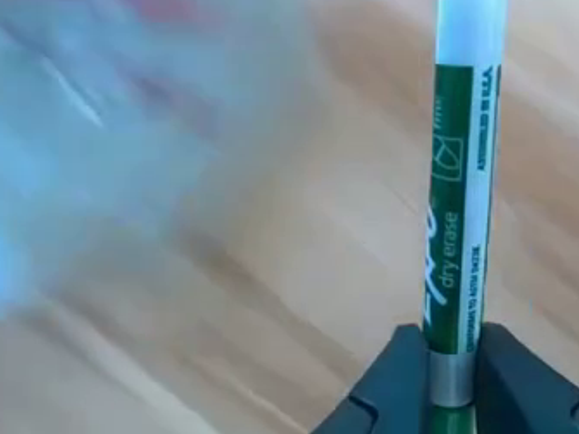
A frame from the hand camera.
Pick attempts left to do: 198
Give the depth of the thin white-bodied green marker at 460,147 relative to the camera.
7.6 cm
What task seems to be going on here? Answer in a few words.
Picking up or moving a marker
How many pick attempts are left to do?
There are 198 pick attempts left to do.
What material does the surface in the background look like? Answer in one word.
Wood
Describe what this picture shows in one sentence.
Dark gripper fingers hold a green and white Expo dry erase marker above a wood-grained surface, with a blurry, pale bluish object at the upper left.
Are the camera and the spot at 470,9 less than 4 cm apart? Yes or no?
no
How far away does the point at 78,113 sit from the point where this was shot?
23.3 cm
